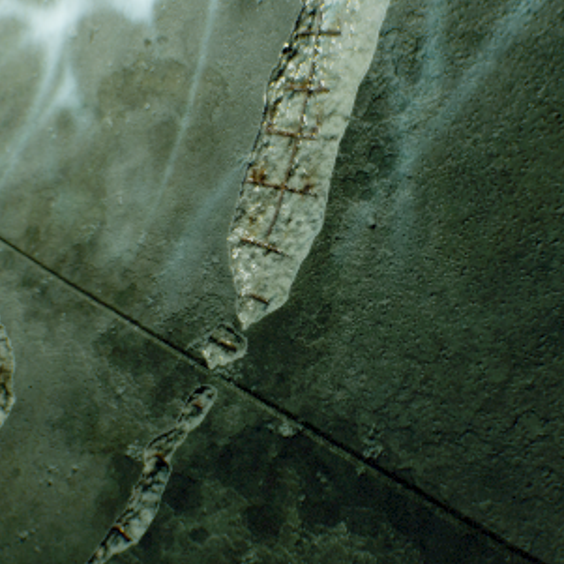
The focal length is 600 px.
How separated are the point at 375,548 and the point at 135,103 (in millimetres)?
1836

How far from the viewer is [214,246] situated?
198 centimetres

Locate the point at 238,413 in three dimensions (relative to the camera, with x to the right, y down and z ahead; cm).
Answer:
(-12, 36, 169)

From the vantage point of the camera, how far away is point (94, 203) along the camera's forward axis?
2443 millimetres

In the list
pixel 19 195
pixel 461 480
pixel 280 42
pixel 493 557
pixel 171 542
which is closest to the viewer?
pixel 493 557

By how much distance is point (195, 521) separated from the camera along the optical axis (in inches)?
62.7

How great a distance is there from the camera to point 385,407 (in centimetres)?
143

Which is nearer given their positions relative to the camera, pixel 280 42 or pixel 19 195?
pixel 280 42

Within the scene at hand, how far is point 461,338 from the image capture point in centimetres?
136

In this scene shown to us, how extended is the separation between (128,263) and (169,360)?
18.8 inches

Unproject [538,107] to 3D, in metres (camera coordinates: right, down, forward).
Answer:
(0.57, -0.39, 1.30)

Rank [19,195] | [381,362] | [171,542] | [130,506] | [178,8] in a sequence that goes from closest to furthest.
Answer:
[381,362], [171,542], [130,506], [178,8], [19,195]

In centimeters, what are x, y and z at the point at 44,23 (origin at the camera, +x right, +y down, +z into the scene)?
(-106, -116, 273)

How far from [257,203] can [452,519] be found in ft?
3.54

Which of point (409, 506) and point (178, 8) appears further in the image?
point (178, 8)

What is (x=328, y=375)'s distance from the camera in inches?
61.4

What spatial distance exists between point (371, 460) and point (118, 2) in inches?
79.6

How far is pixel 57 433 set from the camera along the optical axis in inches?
79.5

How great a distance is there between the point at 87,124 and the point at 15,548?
63.2 inches

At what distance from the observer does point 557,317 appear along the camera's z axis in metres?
1.23

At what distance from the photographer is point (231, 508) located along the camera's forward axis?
156 centimetres
